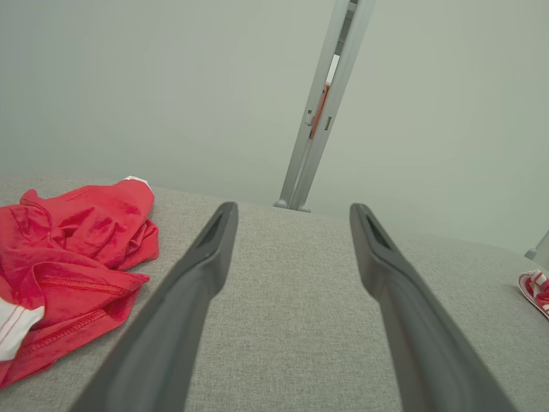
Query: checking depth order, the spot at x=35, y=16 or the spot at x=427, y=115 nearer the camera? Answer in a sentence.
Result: In the comparison between the spot at x=35, y=16 and the spot at x=427, y=115, the closer to the camera is the spot at x=35, y=16.
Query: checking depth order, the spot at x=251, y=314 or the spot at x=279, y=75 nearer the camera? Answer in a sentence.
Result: In the comparison between the spot at x=251, y=314 and the spot at x=279, y=75, the closer to the camera is the spot at x=251, y=314.
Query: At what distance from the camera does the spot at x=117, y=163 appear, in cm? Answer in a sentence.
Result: The spot at x=117, y=163 sits 72.2 centimetres from the camera.
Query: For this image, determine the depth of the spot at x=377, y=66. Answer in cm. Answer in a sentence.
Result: The camera sees the spot at x=377, y=66 at a depth of 65.8 centimetres.
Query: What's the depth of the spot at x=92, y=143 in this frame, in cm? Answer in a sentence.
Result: From where the picture was taken, the spot at x=92, y=143 is about 69.1 centimetres away.
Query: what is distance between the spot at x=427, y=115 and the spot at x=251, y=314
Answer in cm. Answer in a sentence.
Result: The spot at x=427, y=115 and the spot at x=251, y=314 are 72.5 centimetres apart.
